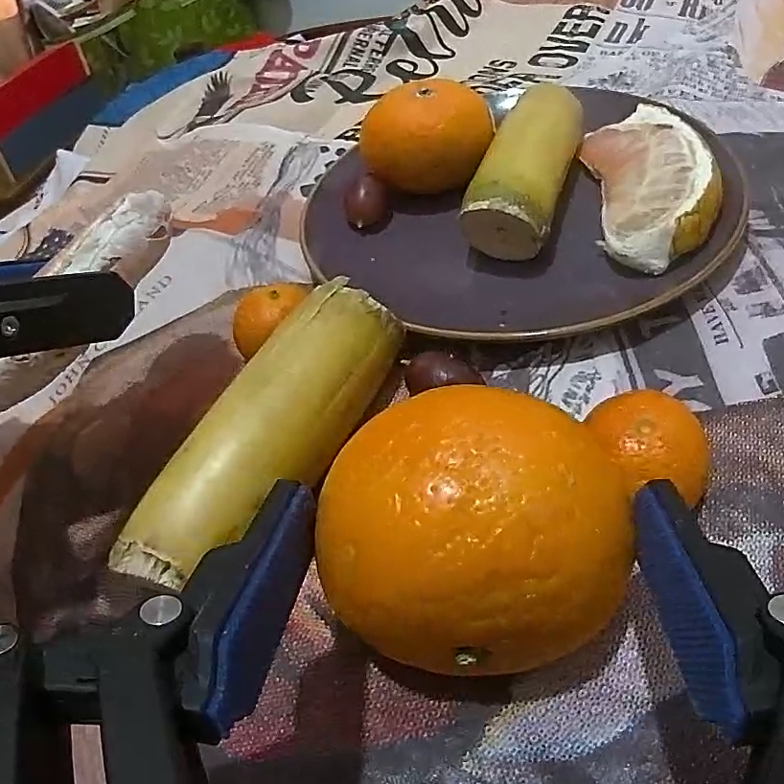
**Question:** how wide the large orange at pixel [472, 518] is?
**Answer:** 6.0 cm.

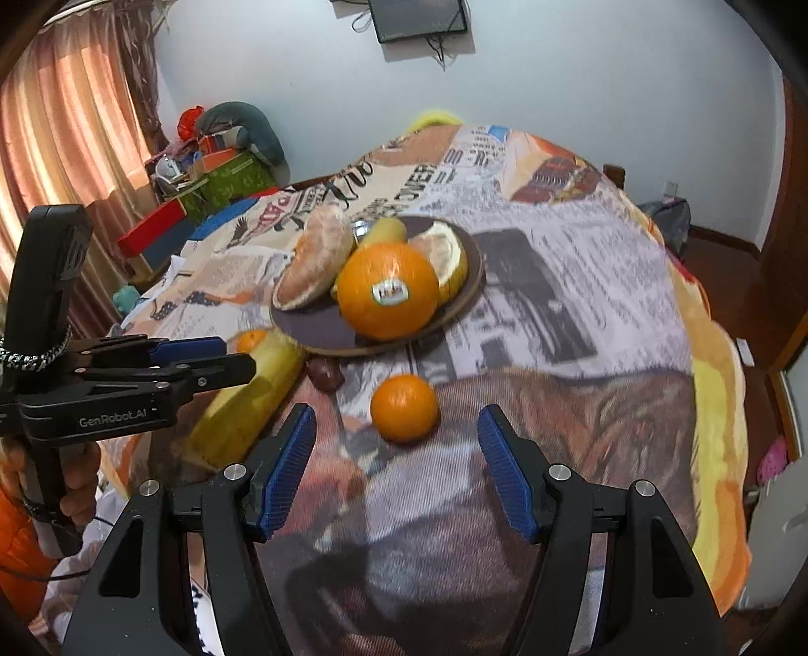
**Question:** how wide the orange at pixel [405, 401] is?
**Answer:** 3.6 cm.

